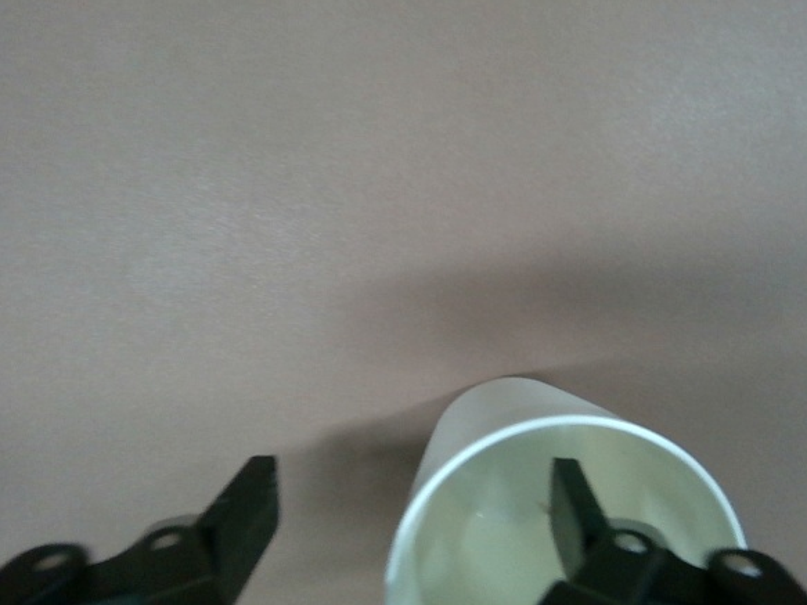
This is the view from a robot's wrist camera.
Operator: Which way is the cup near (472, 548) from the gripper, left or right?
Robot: Right.
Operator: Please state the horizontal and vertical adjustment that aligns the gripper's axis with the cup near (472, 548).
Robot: Right: 19 mm and down: 26 mm.
